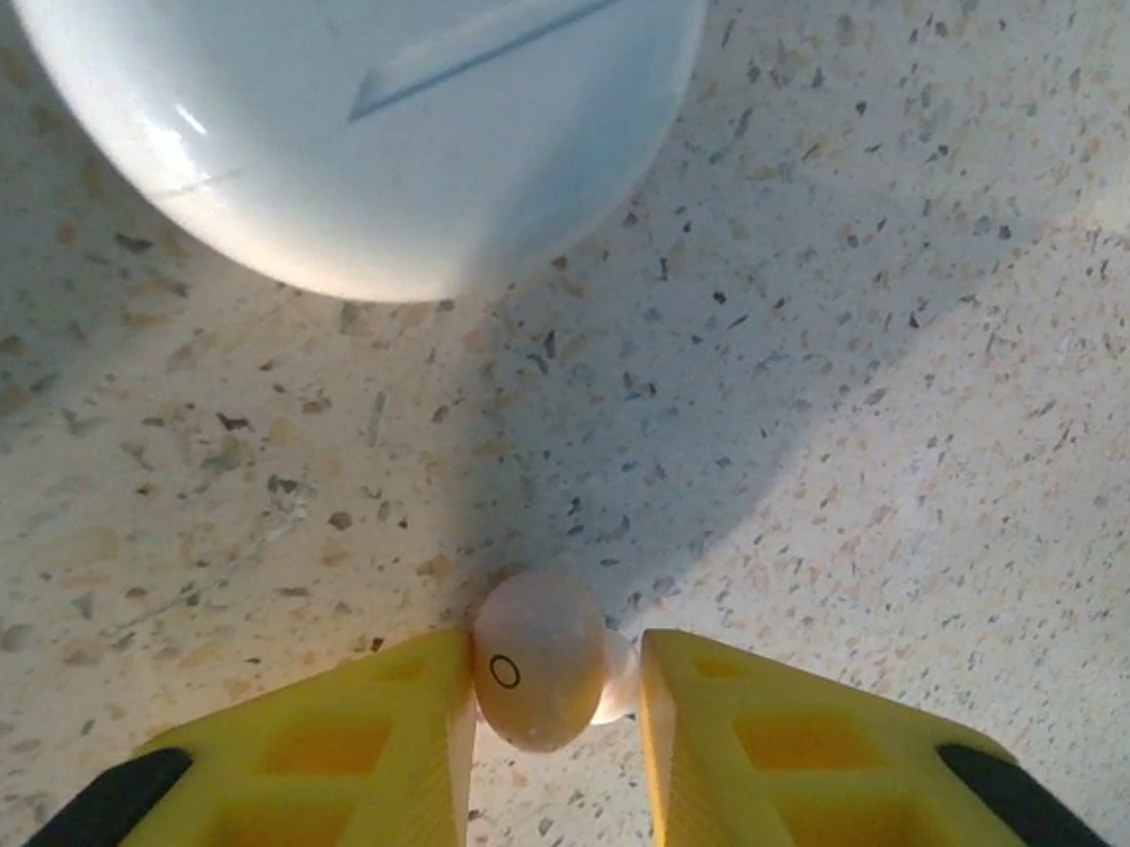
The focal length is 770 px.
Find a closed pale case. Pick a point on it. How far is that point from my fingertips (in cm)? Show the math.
Where the fingertips would meet: at (558, 670), depth ≈ 9.3 cm
Closed pale case: at (350, 86), depth ≈ 4.7 cm
Ahead = object depth - fingertip depth = 4.7 - 9.3 = -4.6 cm
Right of the fingertips ≈ -1.4 cm
Down from the fingertips ≈ -5.3 cm
Distance = sqrt(ahead^2 + right^2 + down^2) = sqrt((-4.6)^2 + (-1.4)^2 + (-5.3)^2) = 7.2 cm
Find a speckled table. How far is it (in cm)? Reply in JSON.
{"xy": [857, 301], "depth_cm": 10.9}
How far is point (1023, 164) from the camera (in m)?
0.118
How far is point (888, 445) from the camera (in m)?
0.124
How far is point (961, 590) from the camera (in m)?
0.153
